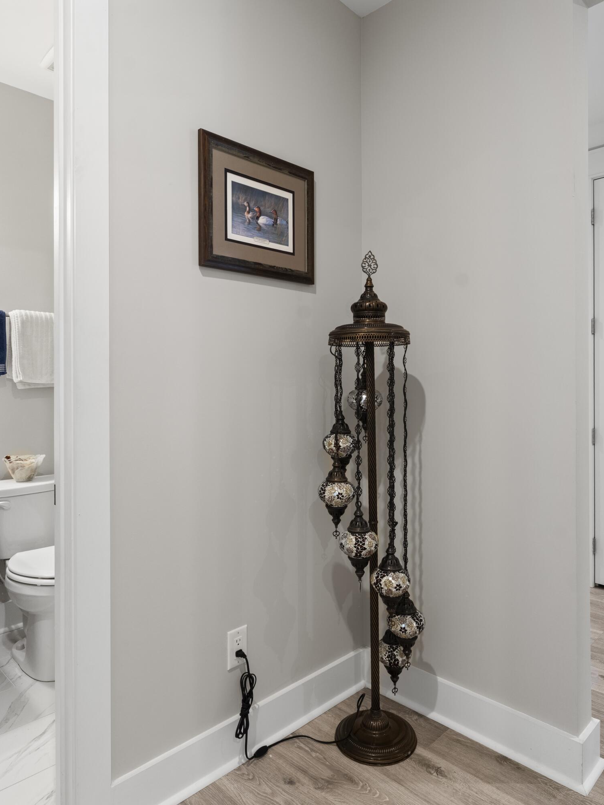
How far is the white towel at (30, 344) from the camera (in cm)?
251.9
